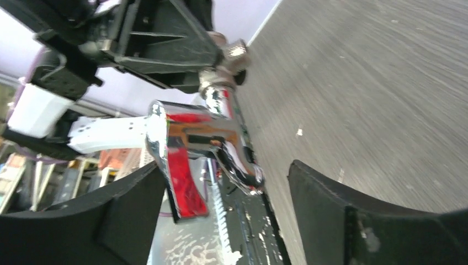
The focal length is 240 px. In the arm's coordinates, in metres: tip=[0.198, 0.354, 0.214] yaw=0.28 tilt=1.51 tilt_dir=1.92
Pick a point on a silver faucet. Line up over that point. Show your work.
Silver faucet: at (202, 130)
Spot straight below the gripper: (226, 164)
Offset right in the picture: about 0.016 m, after correcting for the viewing angle (in raw pixels, the point is left of the landing spot)
Offset up in the picture: about 0.004 m
Picture right, in the arm's axes = (cos(yaw), sin(yaw)) = (cos(0.28), sin(0.28)) = (0.961, 0.276)
Picture up, in the arm's axes = (-sin(yaw), cos(yaw)) = (-0.276, 0.961)
Move = offset right * picture right + offset up * picture up = 0.016 * (0.961, 0.276) + 0.004 * (-0.276, 0.961) = (0.014, 0.008) m
Goal = tip + move = (0.198, 0.354) + (0.014, 0.008) = (0.212, 0.362) m
Length of the move = sqrt(0.014^2 + 0.008^2) = 0.016 m
Lined up already (within 0.02 m)? 0.016 < 0.02, so yes
